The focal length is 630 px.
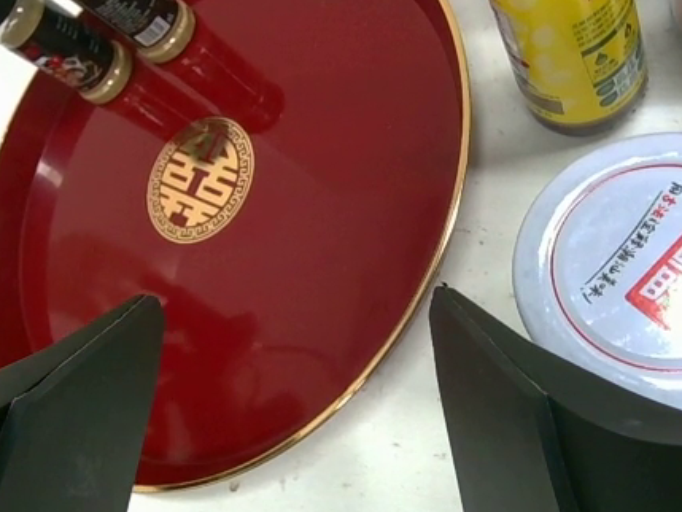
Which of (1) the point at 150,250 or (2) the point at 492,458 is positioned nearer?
(2) the point at 492,458

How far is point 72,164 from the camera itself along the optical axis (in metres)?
0.378

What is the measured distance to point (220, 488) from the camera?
0.905ft

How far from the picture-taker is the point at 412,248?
0.837 ft

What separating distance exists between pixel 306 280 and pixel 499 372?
0.186 meters

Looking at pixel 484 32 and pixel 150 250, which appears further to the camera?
pixel 150 250

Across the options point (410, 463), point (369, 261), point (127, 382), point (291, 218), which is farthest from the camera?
point (291, 218)

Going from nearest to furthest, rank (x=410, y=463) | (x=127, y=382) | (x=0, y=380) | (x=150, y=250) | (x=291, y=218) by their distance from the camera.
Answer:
(x=0, y=380), (x=127, y=382), (x=410, y=463), (x=291, y=218), (x=150, y=250)

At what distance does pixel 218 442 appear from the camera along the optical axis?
0.904 feet

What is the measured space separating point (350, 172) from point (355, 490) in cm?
13.3

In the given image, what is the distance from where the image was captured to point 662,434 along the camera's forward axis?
0.066m

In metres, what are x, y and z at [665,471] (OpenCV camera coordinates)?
(0.026, 0.017, 0.051)

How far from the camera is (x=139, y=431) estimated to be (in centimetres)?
12.9

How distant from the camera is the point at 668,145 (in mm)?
136

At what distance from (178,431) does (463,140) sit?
7.11 inches

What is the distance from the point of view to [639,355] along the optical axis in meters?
0.130

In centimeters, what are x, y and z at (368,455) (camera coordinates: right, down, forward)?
(1.0, 7.8, 24.9)

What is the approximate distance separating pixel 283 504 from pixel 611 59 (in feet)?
0.678

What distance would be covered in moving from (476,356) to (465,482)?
0.028m

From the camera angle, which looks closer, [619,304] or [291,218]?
[619,304]

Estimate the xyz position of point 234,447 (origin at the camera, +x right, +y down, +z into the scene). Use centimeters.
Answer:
(-4.6, 8.2, 27.1)

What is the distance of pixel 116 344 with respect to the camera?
0.116 metres

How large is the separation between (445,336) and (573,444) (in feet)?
0.219
